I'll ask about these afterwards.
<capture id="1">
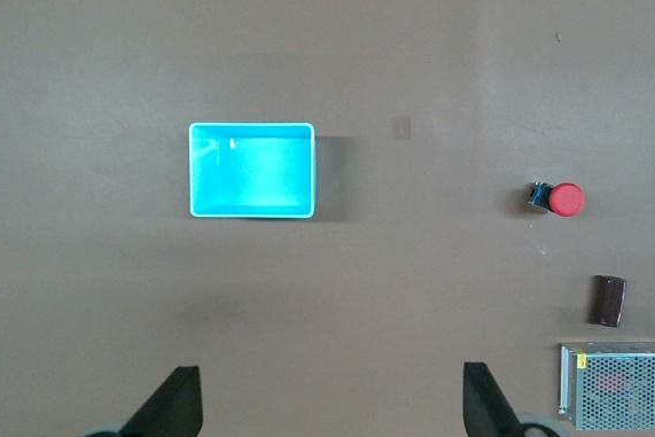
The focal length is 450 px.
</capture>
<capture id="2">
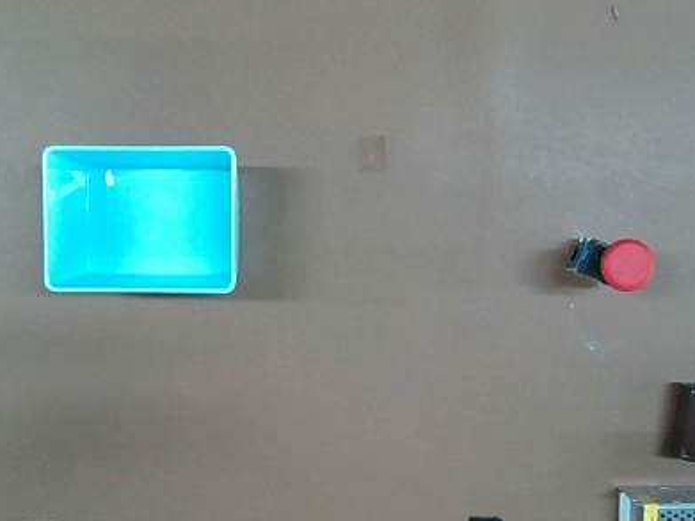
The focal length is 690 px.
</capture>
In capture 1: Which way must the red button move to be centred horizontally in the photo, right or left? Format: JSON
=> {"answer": "left"}
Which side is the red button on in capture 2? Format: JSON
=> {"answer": "right"}
